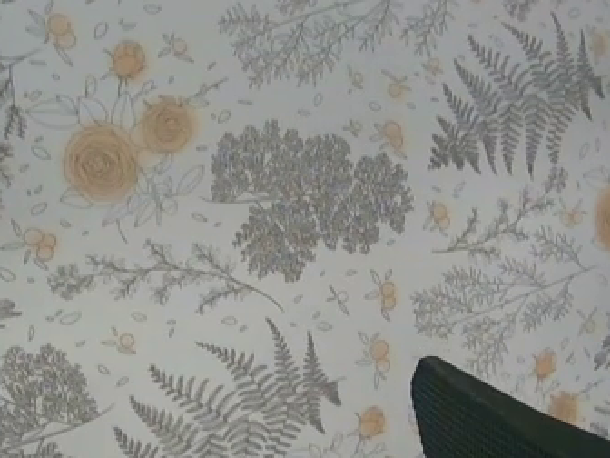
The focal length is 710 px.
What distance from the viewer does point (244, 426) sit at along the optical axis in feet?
1.29

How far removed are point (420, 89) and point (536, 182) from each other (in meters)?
0.11

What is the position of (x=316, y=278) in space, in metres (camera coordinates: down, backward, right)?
(0.029, -0.416, 0.006)

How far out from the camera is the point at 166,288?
1.223 feet

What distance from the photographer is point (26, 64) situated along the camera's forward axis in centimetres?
34.3

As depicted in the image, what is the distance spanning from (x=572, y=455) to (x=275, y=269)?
314mm

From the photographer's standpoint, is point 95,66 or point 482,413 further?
point 95,66

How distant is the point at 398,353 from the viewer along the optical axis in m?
0.44

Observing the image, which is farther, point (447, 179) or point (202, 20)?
point (447, 179)

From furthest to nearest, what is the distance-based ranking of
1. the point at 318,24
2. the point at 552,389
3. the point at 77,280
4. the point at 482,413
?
the point at 552,389, the point at 318,24, the point at 77,280, the point at 482,413

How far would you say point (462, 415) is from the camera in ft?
0.41

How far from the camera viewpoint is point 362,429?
0.43 m

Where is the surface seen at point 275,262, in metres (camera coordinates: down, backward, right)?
(0.019, -0.404, -0.018)

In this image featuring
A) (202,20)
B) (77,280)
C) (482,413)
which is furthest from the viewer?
(202,20)

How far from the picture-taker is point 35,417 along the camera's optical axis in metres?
0.34

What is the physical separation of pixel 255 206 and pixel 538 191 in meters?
0.21

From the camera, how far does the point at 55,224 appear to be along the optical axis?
1.136 ft

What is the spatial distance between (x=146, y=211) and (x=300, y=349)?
0.12 meters

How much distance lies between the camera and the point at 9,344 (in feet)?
1.09

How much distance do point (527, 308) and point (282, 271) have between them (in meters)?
0.18

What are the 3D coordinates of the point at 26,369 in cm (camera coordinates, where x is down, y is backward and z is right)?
(7.0, -33.6, -13.8)

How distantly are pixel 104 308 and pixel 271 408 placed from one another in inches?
4.43

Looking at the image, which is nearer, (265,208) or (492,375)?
(265,208)
